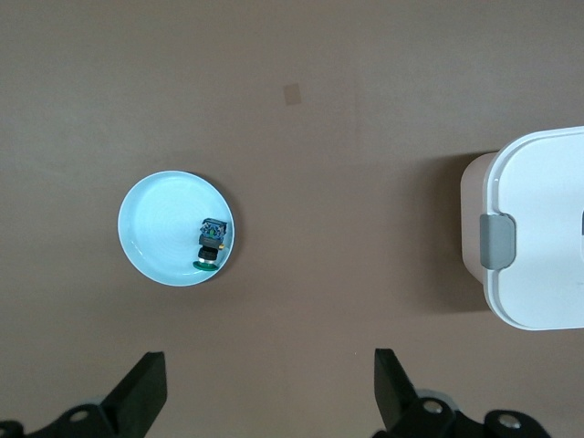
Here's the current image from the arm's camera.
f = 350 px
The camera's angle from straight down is 9°.
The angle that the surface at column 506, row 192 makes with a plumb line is 87°.
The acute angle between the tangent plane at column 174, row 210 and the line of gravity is 89°.
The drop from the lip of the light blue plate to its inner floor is 1.4cm.
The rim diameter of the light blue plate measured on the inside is 17.4cm.
